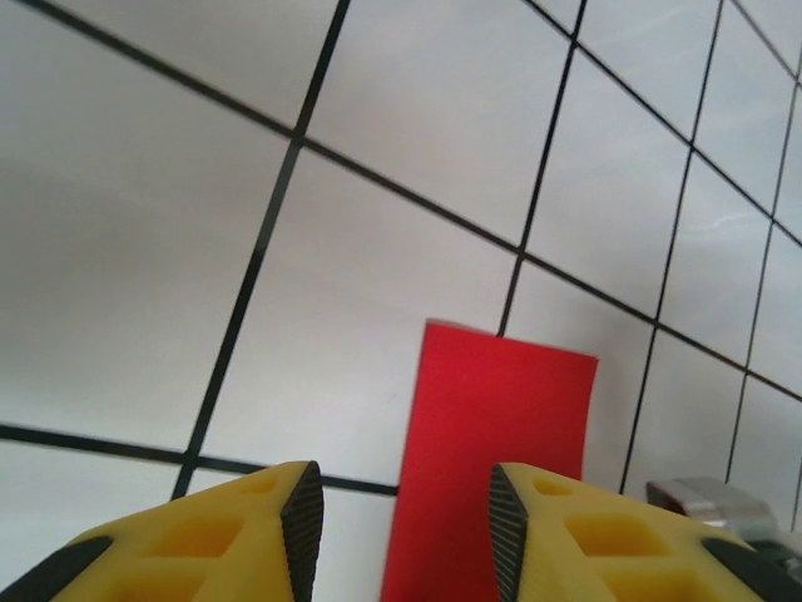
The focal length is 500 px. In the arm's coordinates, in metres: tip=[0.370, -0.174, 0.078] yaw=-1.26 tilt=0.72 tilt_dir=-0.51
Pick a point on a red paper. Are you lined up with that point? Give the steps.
Red paper: at (496, 400)
Spot straight below the gripper: (282, 416)
Gap right in the picture ≈ 0.087 m
Gap up in the picture ≈ -0.004 m
Picture right, in the arm's axes = (cos(yaw), sin(yaw)) = (cos(-1.26), sin(-1.26)) = (0.306, -0.952)
Picture up, in the arm's axes = (-sin(yaw), cos(yaw)) = (0.952, 0.306)
Move = gap right × picture right + gap up × picture up = 0.087 × (0.306, -0.952) + (-0.004) × (0.952, 0.306) = (0.023, -0.084) m
Goal = tip + move = (0.370, -0.174) + (0.023, -0.084) = (0.393, -0.258) m
Distance to move = √(0.023² + (-0.084)²) = 0.087 m
Lined up (within 0.02 m)? 0.087 ≥ 0.02, so no
